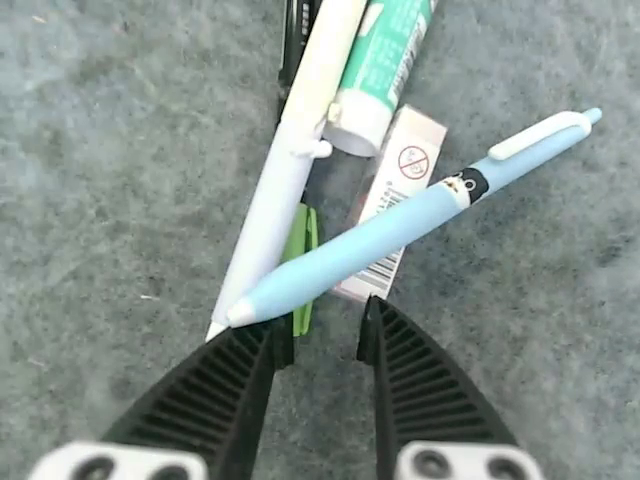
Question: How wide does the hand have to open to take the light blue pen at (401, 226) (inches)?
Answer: Approximately 0.4 in

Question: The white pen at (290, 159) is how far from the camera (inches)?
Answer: Approximately 4.6 in

